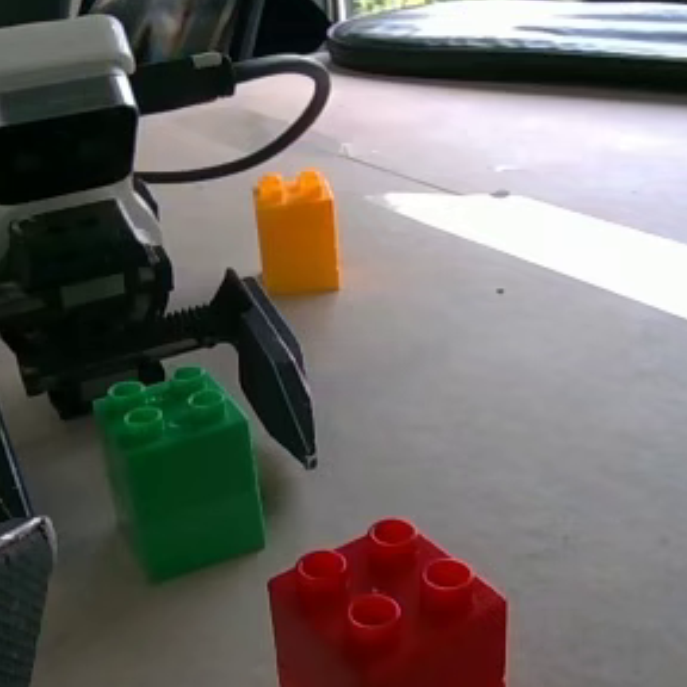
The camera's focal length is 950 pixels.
### Is the width of the yellow cube at (296, 211) smaller than 3 inches?
A) Yes
B) No
A) Yes

### I need the green cube at (175, 437) at the red cube at (387, 628). Do I move it left or right in the picture?
A) left
B) right
B) right

### In the image, is the yellow cube at (296, 211) down or up with respect to the red cube at (387, 628)?
A) up
B) down
A) up

### In comparison to the green cube at (175, 437), how is the yellow cube at (296, 211) placed relative to the camera: farther or closer?
A) closer
B) farther
B) farther

### To get the red cube at (387, 628) over to the yellow cube at (296, 211), would it have to move closer to the camera or farther from the camera?
A) closer
B) farther
B) farther

### To bring the green cube at (175, 437) to the yellow cube at (296, 211), should the robot move it toward the left or the right side of the image?
A) left
B) right
B) right

### Pick down or up: on screen, which way is the green cube at (175, 437) from the red cube at (387, 628)?
A) down
B) up
B) up

